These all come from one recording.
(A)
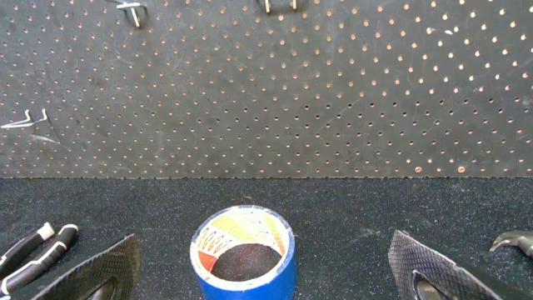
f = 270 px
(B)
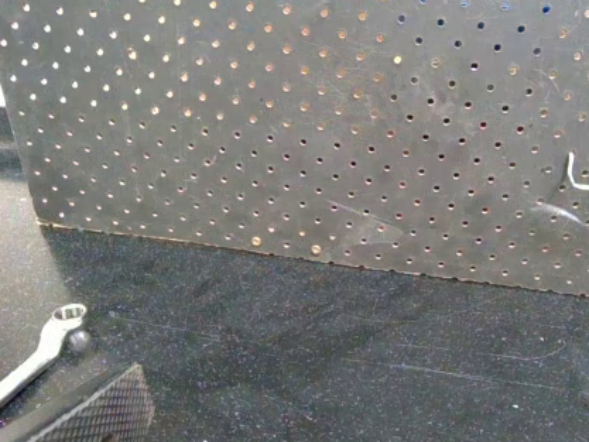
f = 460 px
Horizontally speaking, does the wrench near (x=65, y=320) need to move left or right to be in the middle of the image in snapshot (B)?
Right.
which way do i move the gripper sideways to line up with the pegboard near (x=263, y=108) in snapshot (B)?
Left.
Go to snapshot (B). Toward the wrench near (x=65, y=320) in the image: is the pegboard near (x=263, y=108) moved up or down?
Down.
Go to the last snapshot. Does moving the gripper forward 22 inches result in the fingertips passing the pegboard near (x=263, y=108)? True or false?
True.
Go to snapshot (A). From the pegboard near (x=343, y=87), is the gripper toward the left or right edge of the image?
Left.
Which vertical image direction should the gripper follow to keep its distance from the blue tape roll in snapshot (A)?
Up.
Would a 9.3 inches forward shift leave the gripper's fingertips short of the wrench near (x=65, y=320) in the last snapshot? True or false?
False.
